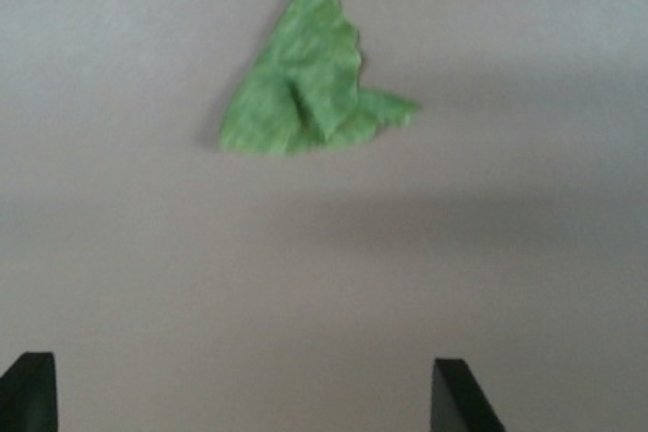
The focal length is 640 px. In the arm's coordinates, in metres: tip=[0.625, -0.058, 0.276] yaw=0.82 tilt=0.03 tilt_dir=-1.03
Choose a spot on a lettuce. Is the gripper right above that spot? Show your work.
Lettuce: pixel (310, 88)
Going straight down, the gripper lands at: (274, 190)
Gap right in the picture: about 0.026 m
Gap up in the picture: about 0.070 m
Picture right, in the arm's axes = (cos(yaw), sin(yaw)) = (cos(0.82), sin(0.82)) = (0.682, 0.731)
Picture up, in the arm's axes = (-sin(yaw), cos(yaw)) = (-0.731, 0.682)
Move = gap right * picture right + gap up * picture up = 0.026 * (0.682, 0.731) + 0.070 * (-0.731, 0.682) = (-0.033, 0.067) m
Goal = tip + move = (0.625, -0.058) + (-0.033, 0.067) = (0.592, 0.009) m
Distance to move = sqrt((-0.033)^2 + 0.067^2) = 0.075 m
Lined up (within 0.02 m)? 0.075 >= 0.02, so no
